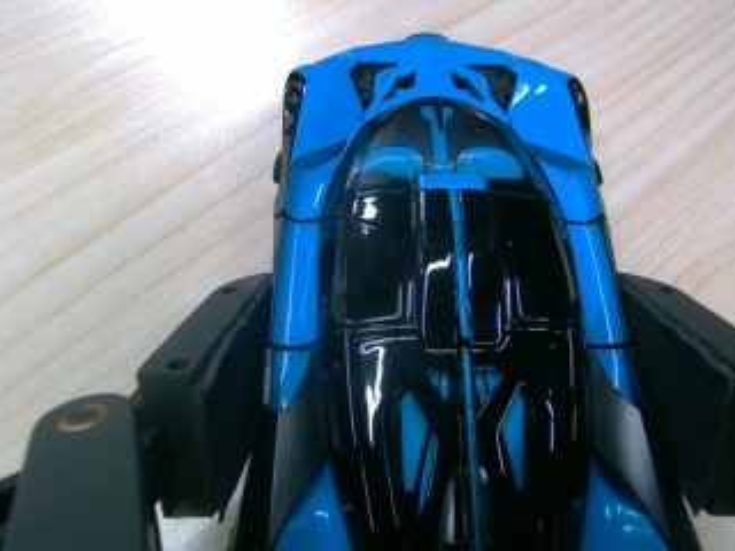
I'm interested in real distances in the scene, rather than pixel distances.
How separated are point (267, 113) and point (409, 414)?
0.331 feet

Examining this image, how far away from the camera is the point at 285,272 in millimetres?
81

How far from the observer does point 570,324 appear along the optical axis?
74 millimetres

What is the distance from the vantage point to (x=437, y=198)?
0.079 meters

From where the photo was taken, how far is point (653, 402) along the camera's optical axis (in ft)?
0.250

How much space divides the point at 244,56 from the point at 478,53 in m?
0.078

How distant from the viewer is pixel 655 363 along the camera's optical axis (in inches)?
2.95

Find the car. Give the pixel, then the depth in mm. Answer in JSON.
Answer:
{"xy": [446, 285], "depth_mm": 74}

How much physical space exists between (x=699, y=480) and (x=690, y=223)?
7.7 cm

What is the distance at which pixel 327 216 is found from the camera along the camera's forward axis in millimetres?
84

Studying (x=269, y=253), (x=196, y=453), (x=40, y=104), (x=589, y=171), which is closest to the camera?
(x=196, y=453)

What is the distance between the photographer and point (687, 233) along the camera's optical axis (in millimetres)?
119

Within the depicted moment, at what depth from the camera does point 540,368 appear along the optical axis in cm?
7.1

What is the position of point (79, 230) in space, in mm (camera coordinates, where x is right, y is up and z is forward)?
(-70, 11, 124)

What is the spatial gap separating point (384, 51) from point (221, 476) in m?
0.084

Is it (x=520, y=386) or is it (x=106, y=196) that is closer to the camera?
(x=520, y=386)

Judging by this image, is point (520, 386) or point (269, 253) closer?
point (520, 386)

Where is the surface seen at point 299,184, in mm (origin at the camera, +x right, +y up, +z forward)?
(-12, 16, 87)
